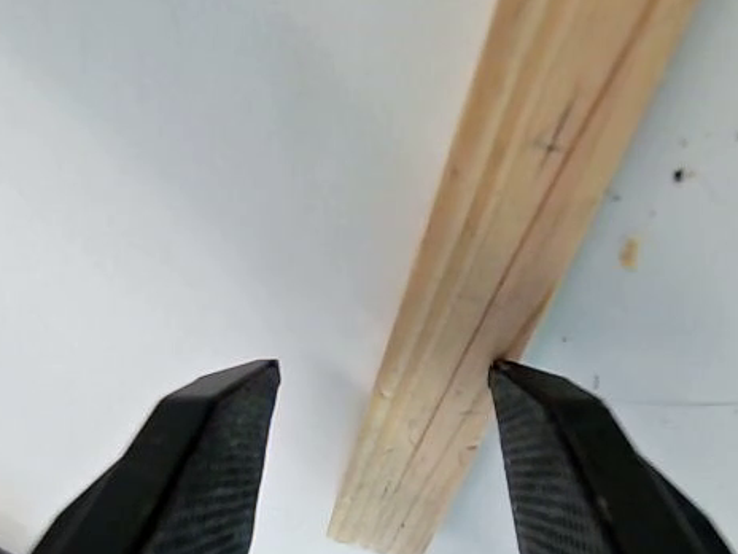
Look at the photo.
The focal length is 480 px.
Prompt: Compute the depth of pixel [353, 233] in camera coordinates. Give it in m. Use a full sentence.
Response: Pixel [353, 233] sits 0.094 meters from the camera.

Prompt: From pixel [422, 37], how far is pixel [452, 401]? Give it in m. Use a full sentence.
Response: In the real scene, pixel [422, 37] and pixel [452, 401] are separated by 0.065 meters, point to point.

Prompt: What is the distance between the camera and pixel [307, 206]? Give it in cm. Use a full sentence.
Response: Pixel [307, 206] has a depth from the camera of 9.3 centimeters.

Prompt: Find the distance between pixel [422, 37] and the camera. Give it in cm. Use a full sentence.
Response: Relative to the camera, pixel [422, 37] sits at a depth of 7.9 centimeters.

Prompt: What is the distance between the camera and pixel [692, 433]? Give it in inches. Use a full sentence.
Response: The camera is separated from pixel [692, 433] by 3.9 inches.

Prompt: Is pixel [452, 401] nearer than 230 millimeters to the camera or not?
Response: Yes

